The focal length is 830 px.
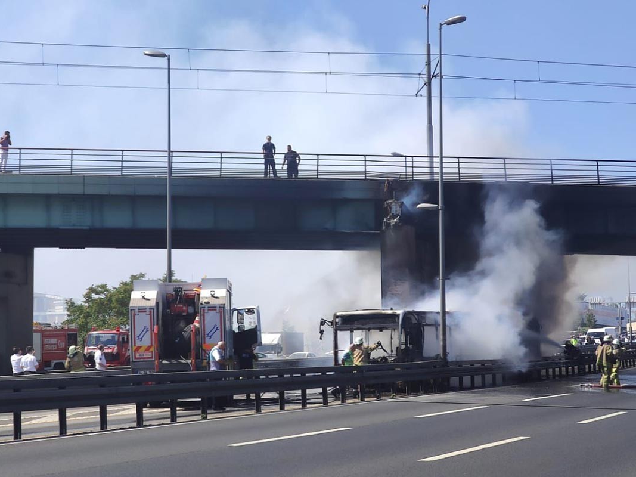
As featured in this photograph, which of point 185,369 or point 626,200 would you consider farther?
point 626,200

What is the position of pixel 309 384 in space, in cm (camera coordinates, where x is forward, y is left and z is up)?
(1931, 19, -340)

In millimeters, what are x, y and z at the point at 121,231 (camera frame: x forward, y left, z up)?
(34673, 8229, 313)

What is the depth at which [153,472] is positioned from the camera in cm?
931

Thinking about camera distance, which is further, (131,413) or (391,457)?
(131,413)

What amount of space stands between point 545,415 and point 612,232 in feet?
75.5

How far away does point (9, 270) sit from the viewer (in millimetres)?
40286

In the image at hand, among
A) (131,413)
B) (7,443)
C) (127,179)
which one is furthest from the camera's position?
(127,179)

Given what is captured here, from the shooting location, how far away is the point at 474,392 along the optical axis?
2284cm

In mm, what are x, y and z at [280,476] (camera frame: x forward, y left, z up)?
(8984, 408, -2588)

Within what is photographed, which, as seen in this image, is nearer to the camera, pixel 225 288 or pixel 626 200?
pixel 225 288

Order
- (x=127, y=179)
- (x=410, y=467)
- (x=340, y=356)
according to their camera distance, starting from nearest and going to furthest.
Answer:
(x=410, y=467)
(x=340, y=356)
(x=127, y=179)

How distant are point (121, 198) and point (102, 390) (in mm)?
20525

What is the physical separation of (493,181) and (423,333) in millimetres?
13031

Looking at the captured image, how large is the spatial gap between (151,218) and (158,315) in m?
12.0

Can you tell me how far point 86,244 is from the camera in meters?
39.3

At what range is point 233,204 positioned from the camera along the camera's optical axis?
34.8m

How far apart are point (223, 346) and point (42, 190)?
1558 cm

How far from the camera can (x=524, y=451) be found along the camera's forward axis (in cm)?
1083

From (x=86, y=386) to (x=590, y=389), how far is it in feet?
46.3

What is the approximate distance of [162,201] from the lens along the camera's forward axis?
34301 mm

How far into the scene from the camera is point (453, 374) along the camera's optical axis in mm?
23757

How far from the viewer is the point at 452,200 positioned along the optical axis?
120 ft
